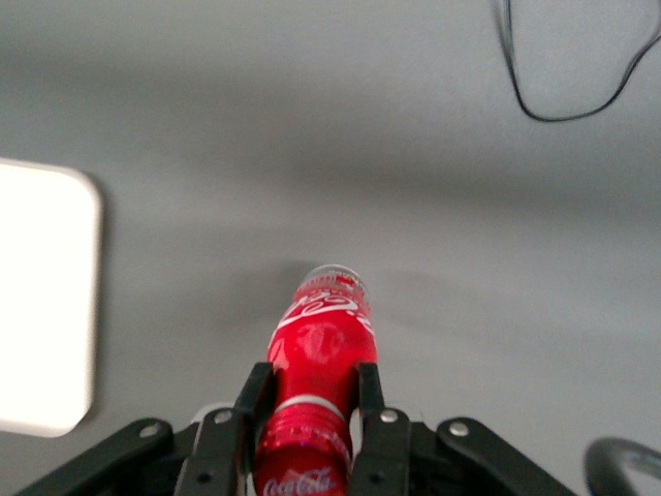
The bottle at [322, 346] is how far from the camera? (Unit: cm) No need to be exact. around 15 cm
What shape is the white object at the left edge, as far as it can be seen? A rectangle with rounded corners
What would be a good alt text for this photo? A black robotic gripper holds a red Coca-Cola bottle above a plain grey surface.
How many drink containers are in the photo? There is one drink container.
